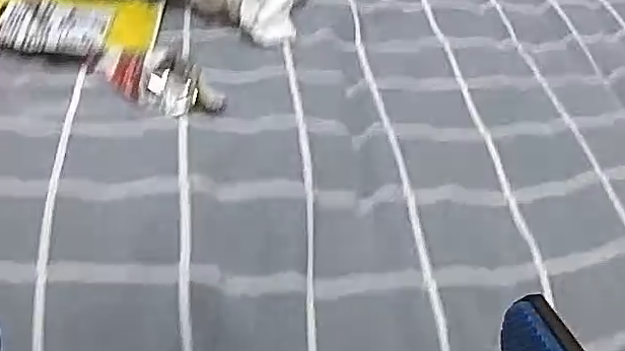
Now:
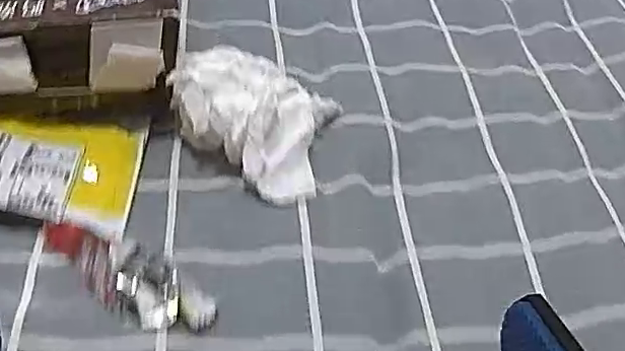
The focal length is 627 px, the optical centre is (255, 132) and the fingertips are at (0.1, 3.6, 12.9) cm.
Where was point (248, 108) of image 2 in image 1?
out of view
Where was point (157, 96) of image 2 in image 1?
out of view
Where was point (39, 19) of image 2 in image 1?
out of view
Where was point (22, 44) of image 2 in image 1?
out of view
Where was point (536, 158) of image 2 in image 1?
[471, 30]
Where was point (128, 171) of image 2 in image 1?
[150, 24]
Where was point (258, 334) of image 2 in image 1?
[257, 117]
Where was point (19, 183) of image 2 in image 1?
[66, 31]
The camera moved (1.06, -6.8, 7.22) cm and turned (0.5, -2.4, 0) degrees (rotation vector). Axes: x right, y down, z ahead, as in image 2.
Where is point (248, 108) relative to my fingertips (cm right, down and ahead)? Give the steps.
Match in image 1: out of view, so can't triangulate
Estimated depth ≈ 23.8 cm
Right of the camera = (x - centre x) · depth / focal length = (248 - 255) · 23.8 / 627 = -0.3 cm
Down from the camera = (y - centre y) · depth / focal length = (108 - 132) · 23.8 / 627 = -0.9 cm
From the fingertips = (right, down, depth) - fingertips = (-0.3, -0.9, 23.8) - (0.1, 3.6, 12.9) = (-0.4, -4.5, 10.9) cm
Would closing now pinch that exact spot? no
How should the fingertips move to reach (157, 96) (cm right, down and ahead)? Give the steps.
Match in image 1: out of view, so can't triangulate
Estimated depth ≈ 26.0 cm
Right of the camera = (x - centre x) · depth / focal length = (157 - 255) · 26.0 / 627 = -4.1 cm
Down from the camera = (y - centre y) · depth / focal length = (96 - 132) · 26.0 / 627 = -1.5 cm
From the fingertips = (right, down, depth) - fingertips = (-4.1, -1.5, 26.0) - (0.1, 3.6, 12.9) = (-4.2, -5.1, 13.1) cm
Would closing now pinch that exact spot? no
